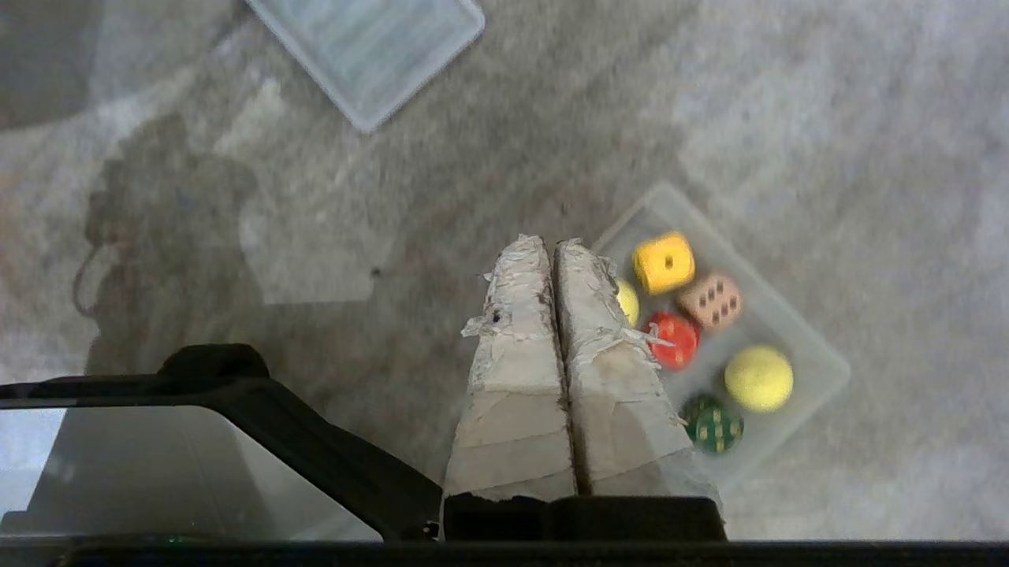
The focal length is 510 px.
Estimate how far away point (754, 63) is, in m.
0.538
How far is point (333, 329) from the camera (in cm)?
57.8
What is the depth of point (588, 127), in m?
0.550
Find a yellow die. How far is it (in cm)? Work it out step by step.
Location: (664, 257)
Edge pixels: (637, 274), (691, 253)
Span in the image = sqrt((691 - 637)^2 + (274 - 253)^2) = 58 px
Physical span: about 5.7 cm
Distance = focal length * physical span / span in the image = 510 * 5.7 / 58 = 50.1 cm
